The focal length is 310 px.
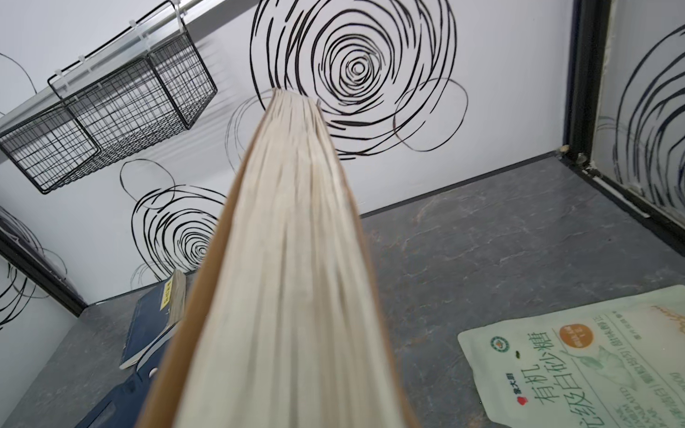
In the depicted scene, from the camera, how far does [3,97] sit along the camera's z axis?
502mm

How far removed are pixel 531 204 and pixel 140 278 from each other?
87.2 centimetres

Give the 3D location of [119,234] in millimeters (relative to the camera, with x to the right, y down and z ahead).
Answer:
(-549, 46, 688)

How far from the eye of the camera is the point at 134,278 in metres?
0.76

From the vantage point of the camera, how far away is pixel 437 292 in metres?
0.45

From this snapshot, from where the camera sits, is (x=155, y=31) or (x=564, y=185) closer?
(x=155, y=31)

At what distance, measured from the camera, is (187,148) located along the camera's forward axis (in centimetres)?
59.0

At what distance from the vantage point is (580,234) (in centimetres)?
45.0

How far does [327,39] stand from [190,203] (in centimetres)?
41.8

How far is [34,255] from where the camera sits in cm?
69.4

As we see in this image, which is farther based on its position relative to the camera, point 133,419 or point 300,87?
point 300,87

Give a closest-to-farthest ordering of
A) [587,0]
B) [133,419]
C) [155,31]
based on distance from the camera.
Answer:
[133,419] → [155,31] → [587,0]

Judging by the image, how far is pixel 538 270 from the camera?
42.8cm

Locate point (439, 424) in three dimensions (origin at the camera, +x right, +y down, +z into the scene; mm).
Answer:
(96, 201, 324)

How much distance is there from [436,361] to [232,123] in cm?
49.1

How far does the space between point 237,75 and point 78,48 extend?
0.874 feet

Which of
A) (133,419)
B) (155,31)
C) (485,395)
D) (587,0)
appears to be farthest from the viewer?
(587,0)

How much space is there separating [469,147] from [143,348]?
689mm

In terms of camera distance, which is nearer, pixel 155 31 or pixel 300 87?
pixel 155 31

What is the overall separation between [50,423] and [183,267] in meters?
0.37

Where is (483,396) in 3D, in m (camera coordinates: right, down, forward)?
(0.137, 0.172, 0.326)

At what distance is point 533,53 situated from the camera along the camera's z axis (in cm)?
53.9

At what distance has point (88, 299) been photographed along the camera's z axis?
0.79 metres
